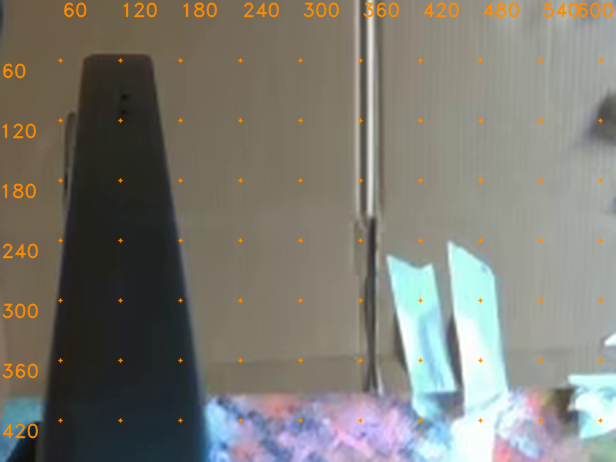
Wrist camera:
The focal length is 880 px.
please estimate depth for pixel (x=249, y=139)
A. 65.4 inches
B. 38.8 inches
B. 38.8 inches
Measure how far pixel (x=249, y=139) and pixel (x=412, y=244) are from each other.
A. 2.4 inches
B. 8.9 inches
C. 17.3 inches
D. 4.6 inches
B. 8.9 inches
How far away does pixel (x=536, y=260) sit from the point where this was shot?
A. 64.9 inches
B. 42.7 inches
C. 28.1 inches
B. 42.7 inches
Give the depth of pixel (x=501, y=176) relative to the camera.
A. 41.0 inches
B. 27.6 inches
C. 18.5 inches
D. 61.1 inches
A. 41.0 inches
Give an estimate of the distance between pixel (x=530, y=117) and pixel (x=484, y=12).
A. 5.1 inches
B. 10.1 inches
A. 5.1 inches
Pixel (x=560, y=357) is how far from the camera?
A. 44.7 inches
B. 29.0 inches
A. 44.7 inches
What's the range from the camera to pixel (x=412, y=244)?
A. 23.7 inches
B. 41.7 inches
B. 41.7 inches
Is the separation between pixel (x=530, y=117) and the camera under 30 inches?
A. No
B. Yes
A. No
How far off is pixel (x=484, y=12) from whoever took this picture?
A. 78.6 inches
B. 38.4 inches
B. 38.4 inches
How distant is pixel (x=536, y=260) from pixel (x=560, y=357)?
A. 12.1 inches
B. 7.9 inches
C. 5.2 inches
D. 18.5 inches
C. 5.2 inches
